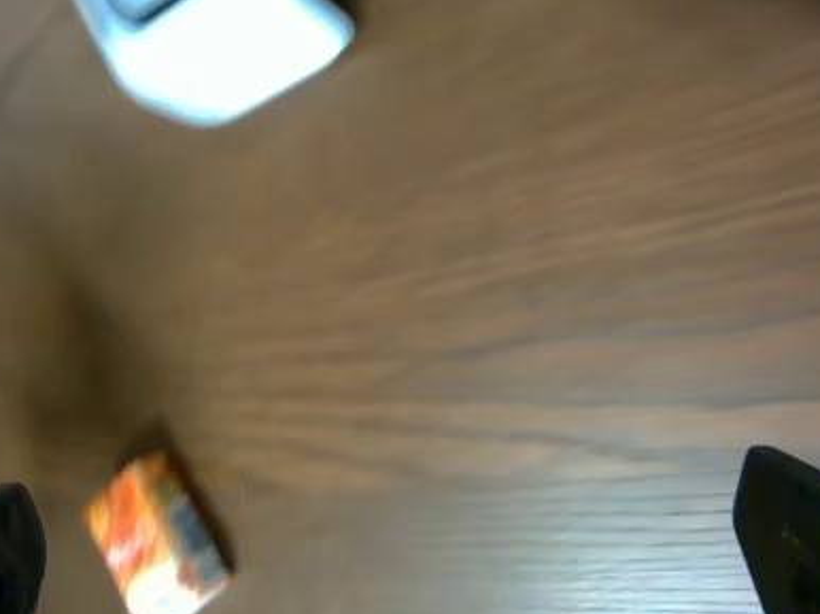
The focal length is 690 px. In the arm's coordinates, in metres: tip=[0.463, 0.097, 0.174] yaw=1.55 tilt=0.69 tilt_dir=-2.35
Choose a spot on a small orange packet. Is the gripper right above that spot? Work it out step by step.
Small orange packet: pixel (145, 521)
Where the gripper would land: (623, 381)
Offset right in the picture ≈ -0.218 m
Offset up in the picture ≈ -0.084 m
Picture right, in the arm's axes = (cos(yaw), sin(yaw)) = (cos(1.55), sin(1.55)) = (0.021, 1.000)
Picture up, in the arm's axes = (-sin(yaw), cos(yaw)) = (-1.000, 0.021)
Move = offset right × picture right + offset up × picture up = -0.218 × (0.021, 1.000) + (-0.084) × (-1.000, 0.021) = (0.079, -0.220) m
New position = tip + move = (0.463, 0.097) + (0.079, -0.220) = (0.542, -0.123) m
Length of the move = √(0.079² + (-0.220)²) = 0.234 m
Lined up (within 0.02 m)? 0.234 ≥ 0.02, so no
